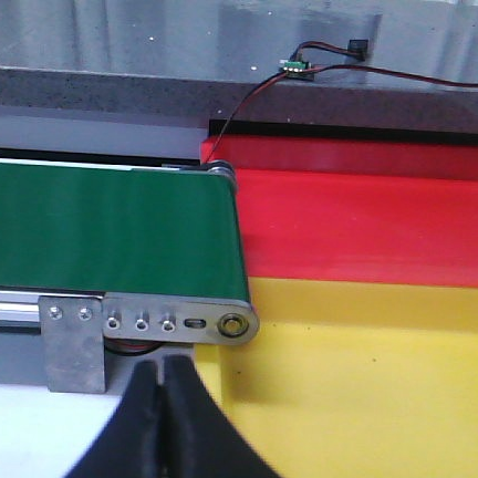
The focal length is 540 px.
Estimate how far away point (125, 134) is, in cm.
56.9
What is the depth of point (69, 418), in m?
0.307
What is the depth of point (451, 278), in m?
0.417
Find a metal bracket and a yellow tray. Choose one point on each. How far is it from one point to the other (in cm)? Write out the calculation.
Metal bracket: at (71, 320), depth ≈ 29.1 cm
Yellow tray: at (372, 392), depth ≈ 31.9 cm
Offset in the image plane ≈ 17.7 cm
Depth offset = 31.9 − 29.1 = 2.8 cm
Total distance = √(offset in the image plane² + depth offset²) = √(17.7² + 2.8²) = 17.9 cm
